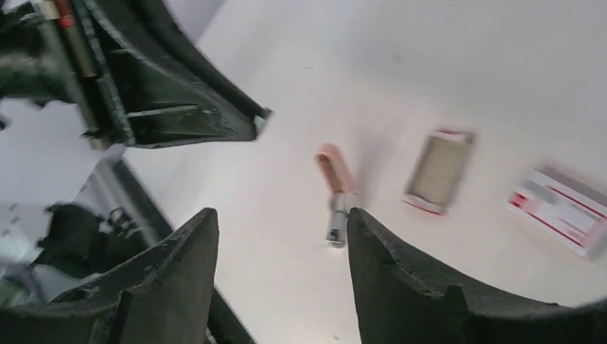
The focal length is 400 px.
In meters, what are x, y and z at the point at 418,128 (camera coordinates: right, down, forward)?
(0.117, -0.044, 0.414)

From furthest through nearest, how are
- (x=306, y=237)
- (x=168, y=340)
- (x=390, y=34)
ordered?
(x=390, y=34) > (x=306, y=237) > (x=168, y=340)

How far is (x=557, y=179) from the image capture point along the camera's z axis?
1.059ft

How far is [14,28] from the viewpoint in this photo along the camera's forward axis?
23.9 cm

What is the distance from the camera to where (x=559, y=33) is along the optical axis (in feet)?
1.20

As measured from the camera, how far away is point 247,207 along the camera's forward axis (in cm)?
51.6

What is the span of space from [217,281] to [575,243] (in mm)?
377

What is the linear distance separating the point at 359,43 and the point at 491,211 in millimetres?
273

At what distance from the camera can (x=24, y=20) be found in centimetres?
23.7

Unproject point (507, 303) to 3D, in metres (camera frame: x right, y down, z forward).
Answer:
(0.033, 0.021, 0.066)

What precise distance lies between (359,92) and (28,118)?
2.039 feet

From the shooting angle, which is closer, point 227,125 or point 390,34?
point 227,125

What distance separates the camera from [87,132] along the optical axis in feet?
0.79

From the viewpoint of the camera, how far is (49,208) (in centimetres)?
51.1

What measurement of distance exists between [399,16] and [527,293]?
13.34 inches

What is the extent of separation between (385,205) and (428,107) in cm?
11.0

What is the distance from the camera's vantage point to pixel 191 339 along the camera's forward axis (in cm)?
10.4

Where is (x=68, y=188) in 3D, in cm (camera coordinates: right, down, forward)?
(-49.1, 3.4, 81.5)

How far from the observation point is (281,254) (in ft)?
1.50

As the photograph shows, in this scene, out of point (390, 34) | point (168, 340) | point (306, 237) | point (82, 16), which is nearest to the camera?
point (168, 340)

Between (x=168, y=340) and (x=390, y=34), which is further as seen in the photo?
(x=390, y=34)

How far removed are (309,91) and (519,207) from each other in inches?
11.80

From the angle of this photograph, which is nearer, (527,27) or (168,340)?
(168,340)
